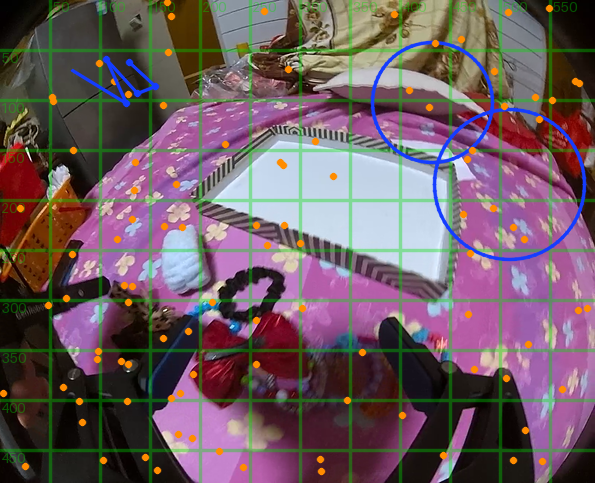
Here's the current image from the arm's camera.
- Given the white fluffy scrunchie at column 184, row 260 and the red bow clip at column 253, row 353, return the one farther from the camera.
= white fluffy scrunchie
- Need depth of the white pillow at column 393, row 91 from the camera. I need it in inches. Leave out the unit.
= 14.5
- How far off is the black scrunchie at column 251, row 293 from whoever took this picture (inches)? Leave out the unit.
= 9.1
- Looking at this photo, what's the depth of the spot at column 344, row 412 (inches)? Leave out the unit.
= 6.0
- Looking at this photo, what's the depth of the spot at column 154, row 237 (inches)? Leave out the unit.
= 11.8
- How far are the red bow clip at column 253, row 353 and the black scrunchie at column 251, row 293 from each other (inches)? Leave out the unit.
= 3.0
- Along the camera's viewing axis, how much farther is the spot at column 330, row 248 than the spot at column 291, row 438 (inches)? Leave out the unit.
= 2.8
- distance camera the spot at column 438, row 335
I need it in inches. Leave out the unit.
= 6.8
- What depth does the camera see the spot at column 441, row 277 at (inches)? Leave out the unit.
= 7.8
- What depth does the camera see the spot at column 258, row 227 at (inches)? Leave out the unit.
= 10.0
